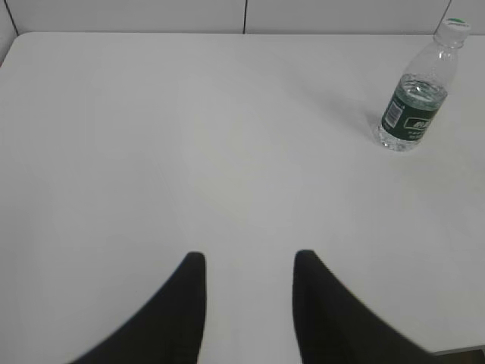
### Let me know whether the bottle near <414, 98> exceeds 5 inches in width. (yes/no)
No

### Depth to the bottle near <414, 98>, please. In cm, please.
That's 45.8 centimeters.

